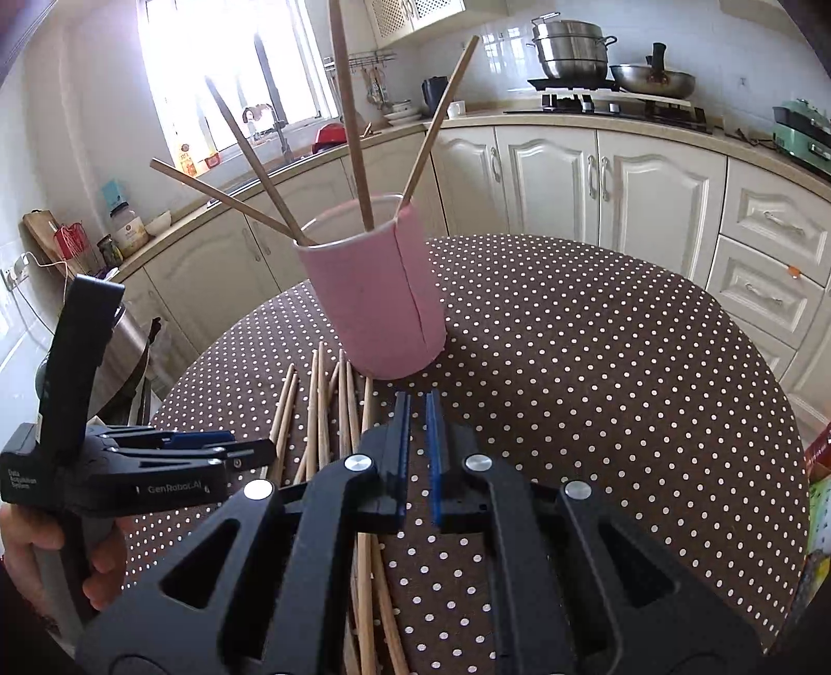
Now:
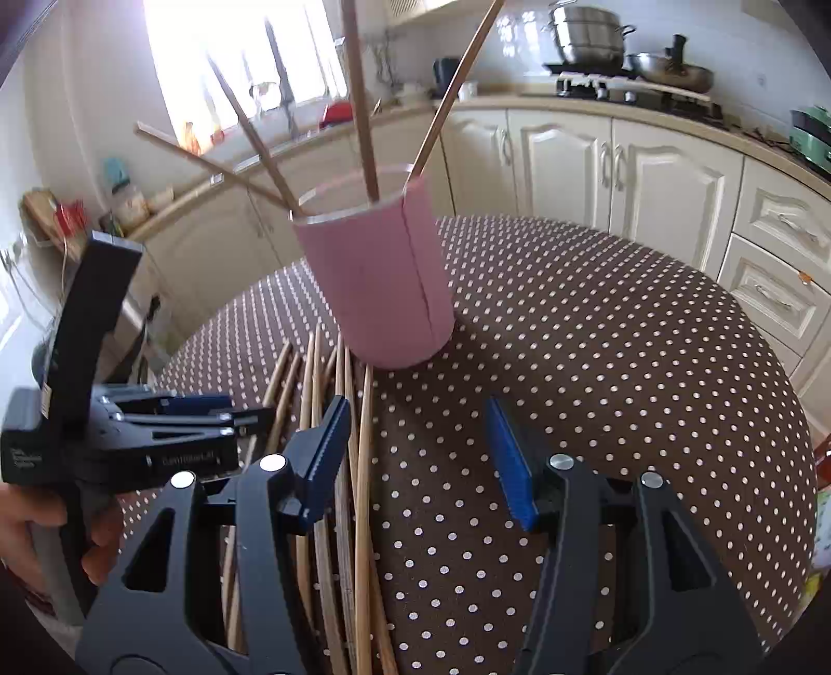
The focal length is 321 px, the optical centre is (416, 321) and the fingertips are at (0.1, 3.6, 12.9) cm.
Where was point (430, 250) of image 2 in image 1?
[421, 270]
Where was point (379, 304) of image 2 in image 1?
[376, 320]
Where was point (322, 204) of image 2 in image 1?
[324, 232]
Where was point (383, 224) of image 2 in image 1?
[377, 248]
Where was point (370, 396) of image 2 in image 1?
[371, 404]
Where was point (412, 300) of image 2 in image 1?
[405, 316]
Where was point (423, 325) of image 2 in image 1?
[416, 338]
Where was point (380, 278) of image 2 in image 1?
[376, 297]
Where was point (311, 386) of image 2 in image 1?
[317, 397]
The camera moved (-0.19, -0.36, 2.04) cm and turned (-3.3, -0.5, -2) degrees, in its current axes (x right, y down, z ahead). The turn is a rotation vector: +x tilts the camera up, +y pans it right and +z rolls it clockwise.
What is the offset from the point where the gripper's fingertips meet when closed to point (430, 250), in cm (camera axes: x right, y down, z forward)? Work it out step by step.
In image 1: (421, 270)
Lens distortion: small
Without the rotation = (421, 270) rotated by (3.3, 0.5, 2) degrees = (426, 251)
Parallax in x = 426 - 430 = -4 px, too small to triangulate
Depth by eye ≈ 17.5 cm
Right of the camera = (x - centre x) * depth / focal length = (430 - 416) * 17.5 / 321 = 0.8 cm
Down from the camera = (y - centre y) * depth / focal length = (250 - 321) * 17.5 / 321 = -3.9 cm
From the fingertips = (right, down, depth) - fingertips = (0.8, -3.9, 17.5) - (0.1, 3.6, 12.9) = (0.7, -7.5, 4.6) cm
Between the fingers? no
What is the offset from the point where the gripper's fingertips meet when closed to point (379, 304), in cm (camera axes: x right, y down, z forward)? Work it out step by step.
In image 1: (376, 320)
Lens distortion: small
Without the rotation = (376, 320) rotated by (3.3, 0.5, 2) degrees = (379, 300)
Parallax in y = 300 - 304 = -4 px, too small to triangulate
Depth by eye ≈ 17.6 cm
Right of the camera = (x - centre x) * depth / focal length = (379 - 416) * 17.6 / 321 = -2.0 cm
Down from the camera = (y - centre y) * depth / focal length = (304 - 321) * 17.6 / 321 = -0.9 cm
From the fingertips = (right, down, depth) - fingertips = (-2.0, -0.9, 17.6) - (0.1, 3.6, 12.9) = (-2.1, -4.5, 4.7) cm
Between the fingers? no
